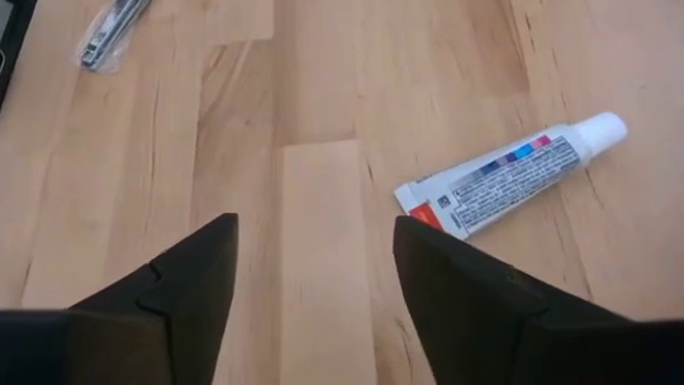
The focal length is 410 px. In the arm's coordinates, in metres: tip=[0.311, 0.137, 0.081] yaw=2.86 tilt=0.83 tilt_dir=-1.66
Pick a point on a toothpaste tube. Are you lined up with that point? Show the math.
Toothpaste tube: pixel (459, 199)
Spot straight below the gripper: (350, 285)
Gap right in the image ~ 0.053 m
Gap up in the image ~ 0.034 m
Image right, in the arm's axes = (cos(yaw), sin(yaw)) = (cos(2.86), sin(2.86)) = (-0.961, 0.278)
Image up, in the arm's axes = (-sin(yaw), cos(yaw)) = (-0.278, -0.961)
Move = gap right * image right + gap up * image up = 0.053 * (-0.961, 0.278) + 0.034 * (-0.278, -0.961) = (-0.060, -0.018) m
Target = tip + move = (0.311, 0.137) + (-0.060, -0.018) = (0.251, 0.119) m
Length of the move = sqrt((-0.060)**2 + (-0.018)**2) = 0.063 m
Lined up (within 0.02 m)? 0.063 >= 0.02, so no
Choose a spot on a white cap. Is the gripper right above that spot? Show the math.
White cap: pixel (602, 131)
Spot straight below the gripper: (350, 285)
Gap right in the image ~ 0.116 m
Gap up in the image ~ 0.059 m
Image right, in the arm's axes = (cos(yaw), sin(yaw)) = (cos(2.86), sin(2.86)) = (-0.961, 0.278)
Image up, in the arm's axes = (-sin(yaw), cos(yaw)) = (-0.278, -0.961)
Move = gap right * image right + gap up * image up = 0.116 * (-0.961, 0.278) + 0.059 * (-0.278, -0.961) = (-0.128, -0.024) m
Target = tip + move = (0.311, 0.137) + (-0.128, -0.024) = (0.183, 0.113) m
Length of the move = sqrt((-0.128)**2 + (-0.024)**2) = 0.130 m
Lined up (within 0.02 m)? 0.130 >= 0.02, so no
